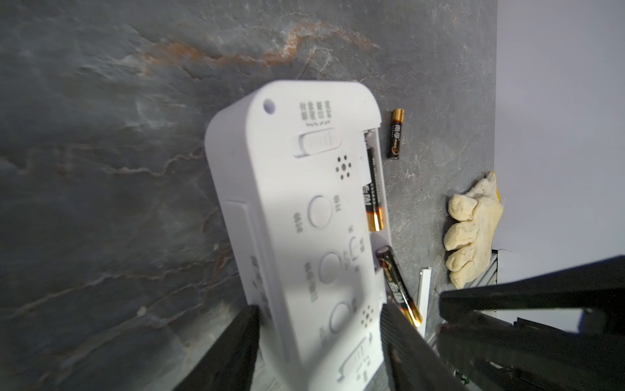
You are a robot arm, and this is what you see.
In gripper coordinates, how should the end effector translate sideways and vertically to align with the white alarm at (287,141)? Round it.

Left: 1 cm, up: 7 cm.

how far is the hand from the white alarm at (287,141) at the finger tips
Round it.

7 cm.

